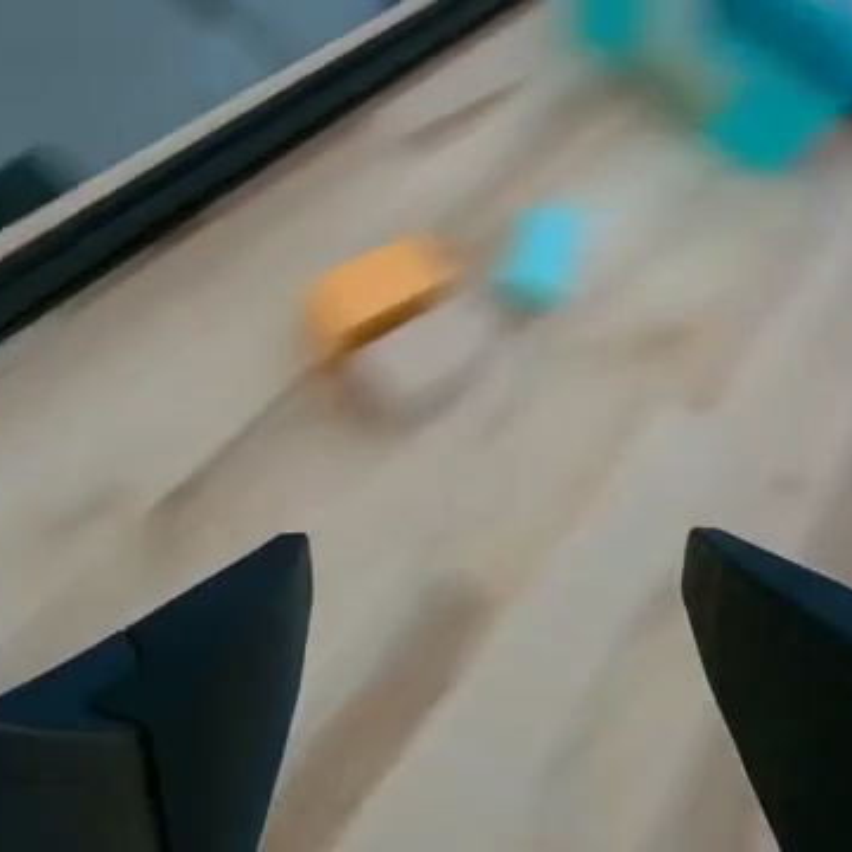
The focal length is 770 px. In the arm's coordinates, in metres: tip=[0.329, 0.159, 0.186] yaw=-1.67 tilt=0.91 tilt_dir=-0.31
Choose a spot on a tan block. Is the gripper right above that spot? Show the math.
Tan block: at (420, 370)
Spot straight below the gripper: (320, 760)
Gap right in the picture ≈ 0.027 m
Gap up in the picture ≈ 0.149 m
Picture right, in the arm's axes = (cos(yaw), sin(yaw)) = (cos(-1.67), sin(-1.67)) = (-0.099, -0.995)
Picture up, in the arm's axes = (-sin(yaw), cos(yaw)) = (0.995, -0.099)
Move = gap right * picture right + gap up * picture up = 0.027 * (-0.099, -0.995) + 0.149 * (0.995, -0.099) = (0.146, -0.042) m
Goal = tip + move = (0.329, 0.159) + (0.146, -0.042) = (0.475, 0.117) m
Length of the move = sqrt(0.146^2 + (-0.042)^2) = 0.152 m
Lined up (within 0.02 m)? 0.152 >= 0.02, so no
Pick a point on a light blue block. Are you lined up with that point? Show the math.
Light blue block: at (543, 249)
Spot straight below the gripper: (320, 760)
Gap right in the picture ≈ 0.095 m
Gap up in the picture ≈ 0.242 m
Picture right, in the arm's axes = (cos(yaw), sin(yaw)) = (cos(-1.67), sin(-1.67)) = (-0.099, -0.995)
Picture up, in the arm's axes = (-sin(yaw), cos(yaw)) = (0.995, -0.099)
Move = gap right * picture right + gap up * picture up = 0.095 * (-0.099, -0.995) + 0.242 * (0.995, -0.099) = (0.231, -0.118) m
Goal = tip + move = (0.329, 0.159) + (0.231, -0.118) = (0.560, 0.041) m
Length of the move = sqrt(0.231^2 + (-0.118)^2) = 0.259 m
Lined up (within 0.02 m)? 0.259 >= 0.02, so no
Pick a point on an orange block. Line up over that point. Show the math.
Orange block: at (379, 289)
Spot straight below the gripper: (320, 760)
Gap right in the picture ≈ 0.009 m
Gap up in the picture ≈ 0.186 m
Picture right, in the arm's axes = (cos(yaw), sin(yaw)) = (cos(-1.67), sin(-1.67)) = (-0.099, -0.995)
Picture up, in the arm's axes = (-sin(yaw), cos(yaw)) = (0.995, -0.099)
Move = gap right * picture right + gap up * picture up = 0.009 * (-0.099, -0.995) + 0.186 * (0.995, -0.099) = (0.184, -0.027) m
Goal = tip + move = (0.329, 0.159) + (0.184, -0.027) = (0.513, 0.132) m
Length of the move = sqrt(0.184^2 + (-0.027)^2) = 0.186 m
Lined up before moving (within 0.02 m)? 0.186 >= 0.02, so no
